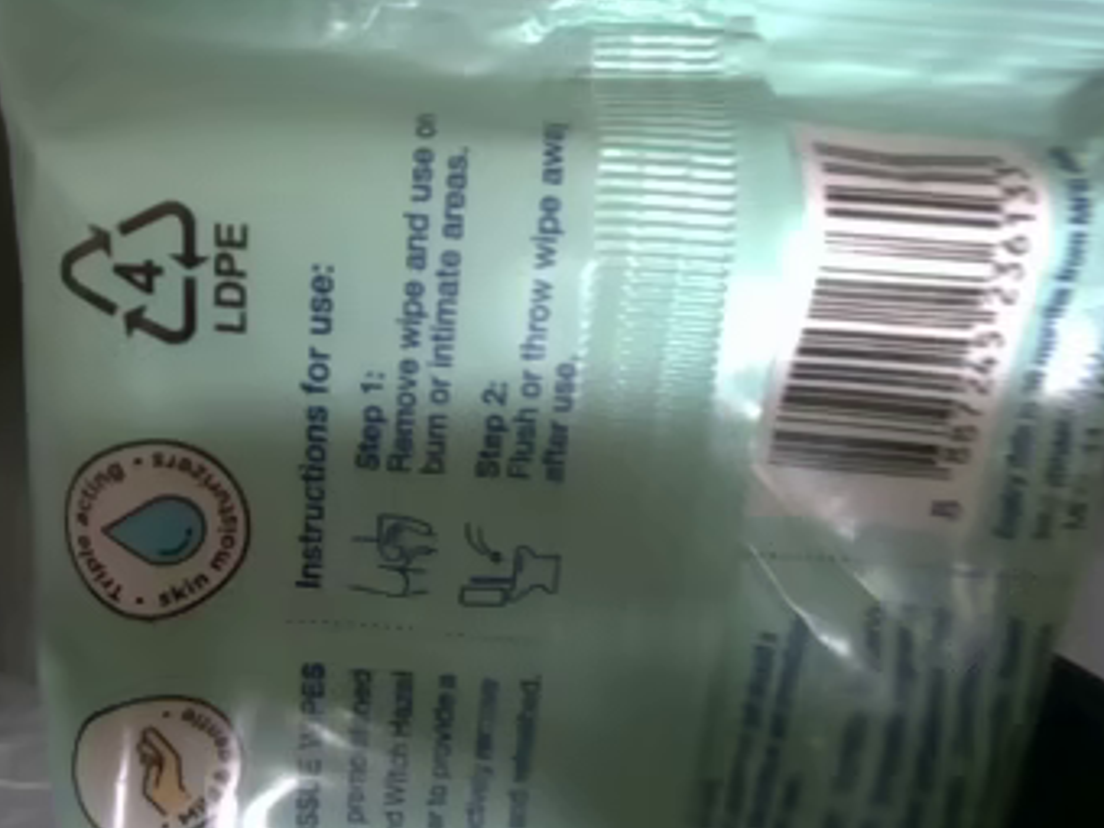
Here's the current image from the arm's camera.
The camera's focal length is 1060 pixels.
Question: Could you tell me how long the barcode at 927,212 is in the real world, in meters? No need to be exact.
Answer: 0.03 m

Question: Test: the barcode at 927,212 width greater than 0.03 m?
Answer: No

